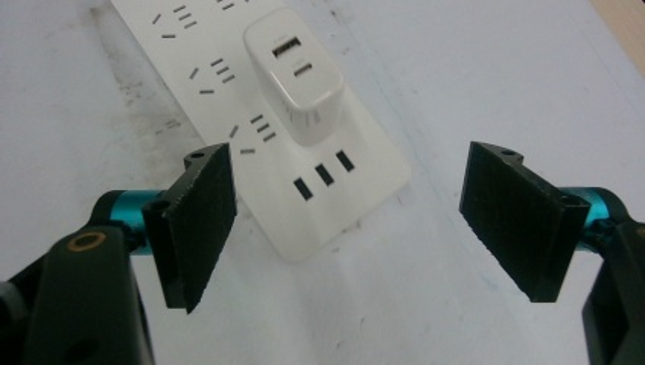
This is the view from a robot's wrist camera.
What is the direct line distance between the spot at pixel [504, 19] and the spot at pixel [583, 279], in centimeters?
~19.7 cm.
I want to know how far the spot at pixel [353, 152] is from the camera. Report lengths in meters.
~0.183 m.
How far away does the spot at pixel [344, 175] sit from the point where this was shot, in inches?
~7.1 in.
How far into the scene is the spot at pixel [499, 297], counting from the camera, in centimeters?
~20.2 cm.
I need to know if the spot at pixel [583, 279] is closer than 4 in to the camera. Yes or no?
No.
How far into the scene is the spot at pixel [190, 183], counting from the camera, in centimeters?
~8.3 cm.
